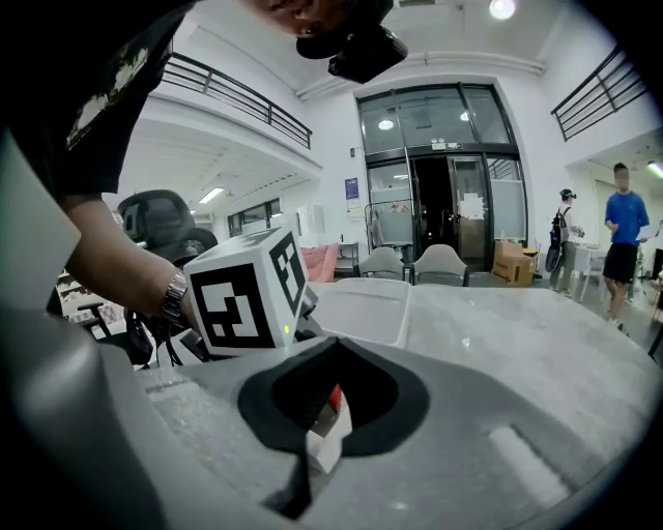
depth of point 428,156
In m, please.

Looks like 2.80 metres.

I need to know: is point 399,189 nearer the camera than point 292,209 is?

yep

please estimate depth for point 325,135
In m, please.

Its depth is about 3.40 metres.

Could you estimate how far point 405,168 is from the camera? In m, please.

Its depth is about 3.09 metres.

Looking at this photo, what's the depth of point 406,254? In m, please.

Maybe 3.48 metres.

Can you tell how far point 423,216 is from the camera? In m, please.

Around 3.18 metres.

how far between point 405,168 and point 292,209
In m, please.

Around 3.09 metres.

